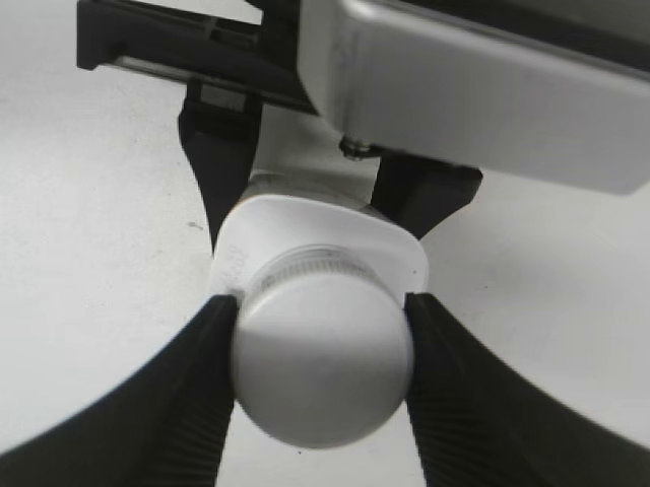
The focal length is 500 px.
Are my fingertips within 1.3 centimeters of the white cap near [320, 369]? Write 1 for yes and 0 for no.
0
